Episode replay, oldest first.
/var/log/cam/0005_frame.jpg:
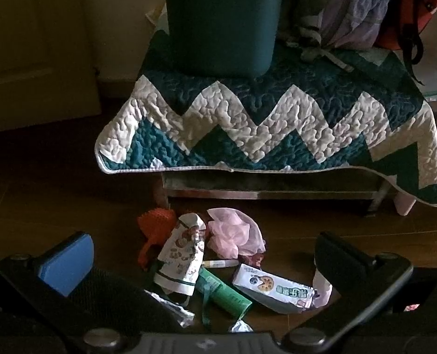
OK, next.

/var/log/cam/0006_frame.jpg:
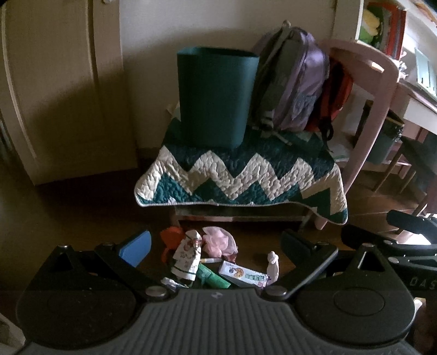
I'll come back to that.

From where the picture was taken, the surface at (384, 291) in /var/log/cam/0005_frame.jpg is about 7.9 centimetres away.
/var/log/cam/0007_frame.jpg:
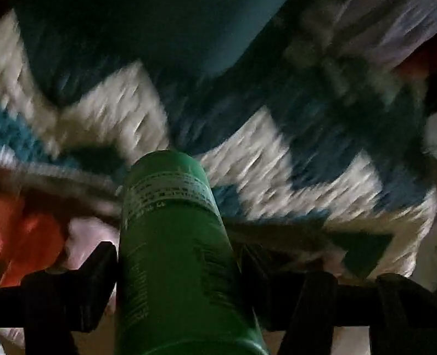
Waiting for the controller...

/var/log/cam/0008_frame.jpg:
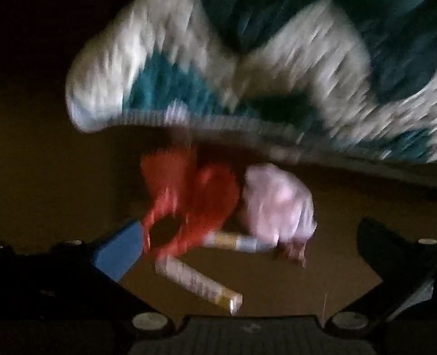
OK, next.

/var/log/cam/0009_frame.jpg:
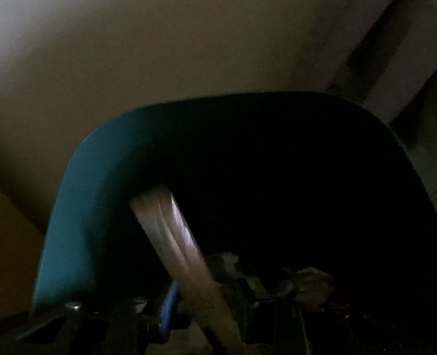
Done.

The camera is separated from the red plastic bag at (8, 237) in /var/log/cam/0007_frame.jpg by 58.9 centimetres.
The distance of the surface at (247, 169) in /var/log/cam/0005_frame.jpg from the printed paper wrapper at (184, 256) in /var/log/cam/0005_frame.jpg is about 23.3 centimetres.
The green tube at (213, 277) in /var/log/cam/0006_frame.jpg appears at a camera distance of 65.7 centimetres.
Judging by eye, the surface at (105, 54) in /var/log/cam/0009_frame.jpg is 39.6 centimetres from the camera.
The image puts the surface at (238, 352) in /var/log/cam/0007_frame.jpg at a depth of 9.6 centimetres.
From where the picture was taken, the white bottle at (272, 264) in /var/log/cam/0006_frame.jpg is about 72.6 centimetres away.
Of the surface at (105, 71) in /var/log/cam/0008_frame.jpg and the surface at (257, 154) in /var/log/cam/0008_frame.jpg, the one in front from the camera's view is the surface at (105, 71) in /var/log/cam/0008_frame.jpg.
